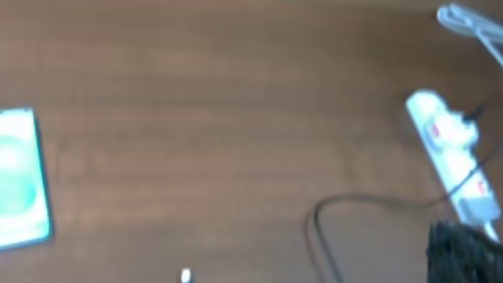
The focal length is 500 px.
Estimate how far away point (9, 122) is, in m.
0.54
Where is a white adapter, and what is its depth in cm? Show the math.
Position in the image: (448, 131)
Opposite edges: (429, 90), (490, 221)
Size in pixels = √((490 − 429)² + (221 − 90)²) = 145 px
Physical size ≈ 20.7 cm
Depth = focal length × physical size ÷ size in pixels = 500 × 20.7 ÷ 145 = 71.4 cm
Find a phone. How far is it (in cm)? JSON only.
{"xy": [5, 162], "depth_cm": 50.5}
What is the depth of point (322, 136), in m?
0.68
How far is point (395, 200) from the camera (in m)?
0.65
